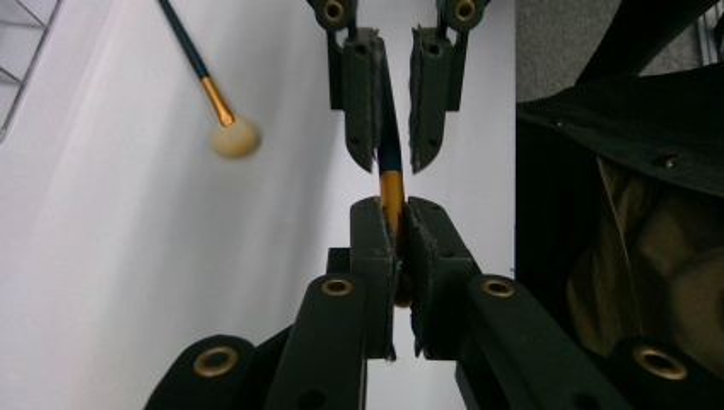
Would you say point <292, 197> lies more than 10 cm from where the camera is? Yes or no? yes
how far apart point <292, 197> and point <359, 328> about 16.4 cm
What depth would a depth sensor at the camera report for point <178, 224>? about 21.2 cm
